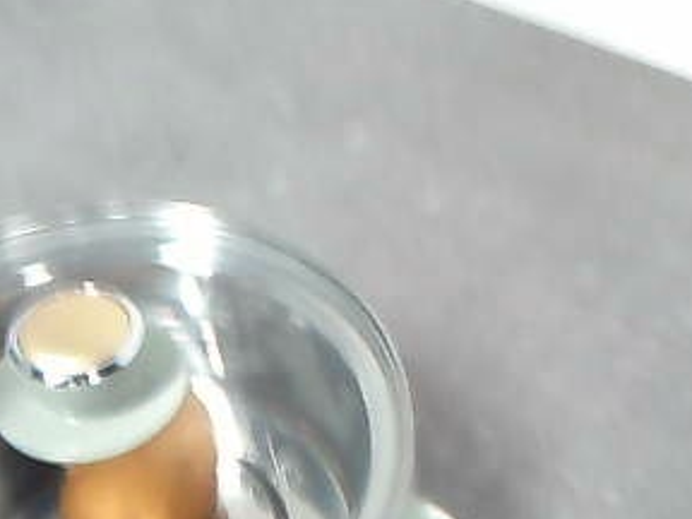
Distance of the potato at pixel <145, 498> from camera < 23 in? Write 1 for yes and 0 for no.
1
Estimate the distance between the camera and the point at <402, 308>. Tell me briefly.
Somewhere near 25.3 in.
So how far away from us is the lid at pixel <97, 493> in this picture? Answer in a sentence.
The camera is 17.1 in from the lid at pixel <97, 493>.
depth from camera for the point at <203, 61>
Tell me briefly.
Close to 32.5 in.
